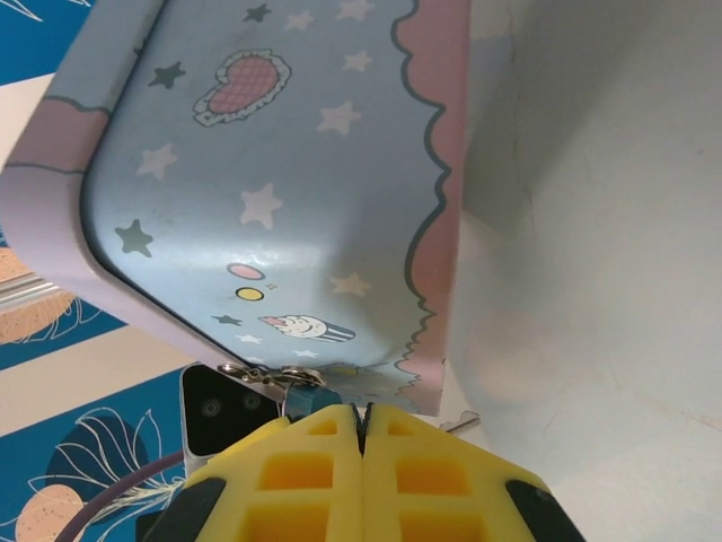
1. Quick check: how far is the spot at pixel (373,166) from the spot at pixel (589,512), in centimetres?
~24 cm
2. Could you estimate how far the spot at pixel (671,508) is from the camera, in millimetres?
Roughly 163 mm.
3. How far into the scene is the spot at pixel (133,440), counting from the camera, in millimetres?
The spot at pixel (133,440) sits about 715 mm away.
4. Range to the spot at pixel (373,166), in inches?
Its depth is about 3 in.
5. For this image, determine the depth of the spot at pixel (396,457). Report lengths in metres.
I'd say 0.07 m.
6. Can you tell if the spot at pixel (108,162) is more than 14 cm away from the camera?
Nope.
